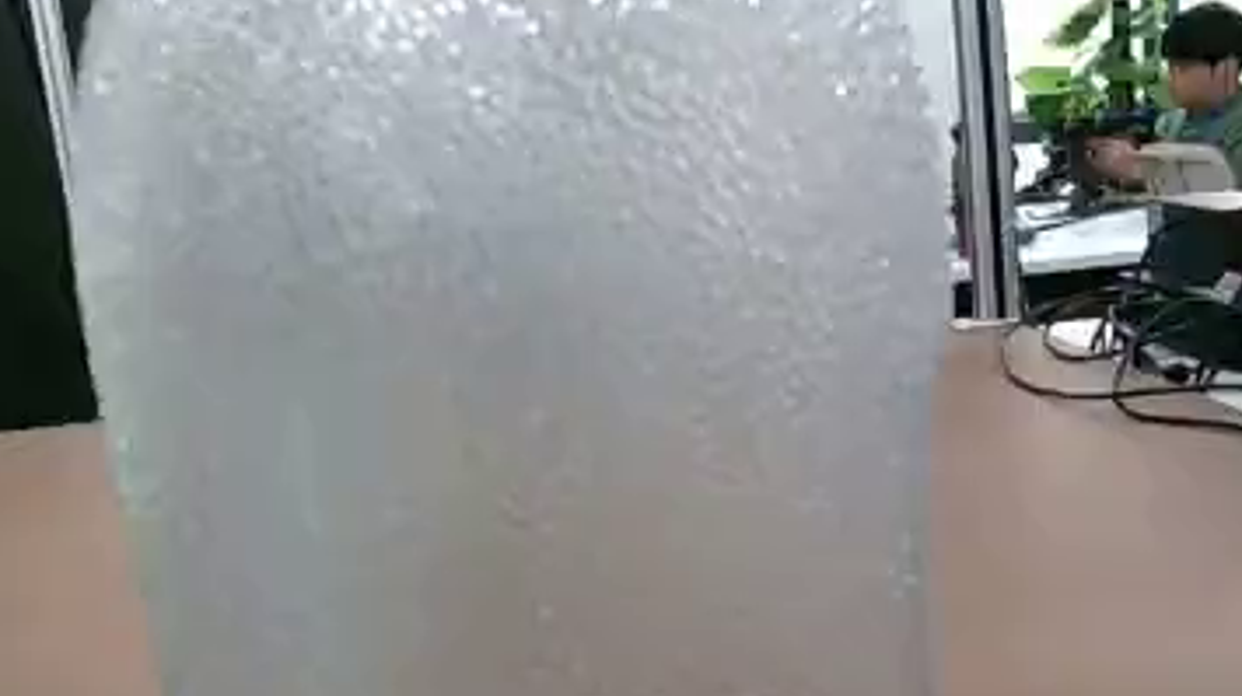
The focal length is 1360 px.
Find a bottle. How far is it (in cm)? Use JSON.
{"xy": [512, 169], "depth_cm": 10.4}
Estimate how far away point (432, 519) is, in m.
0.11
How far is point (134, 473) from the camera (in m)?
0.12
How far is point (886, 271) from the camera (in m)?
0.12
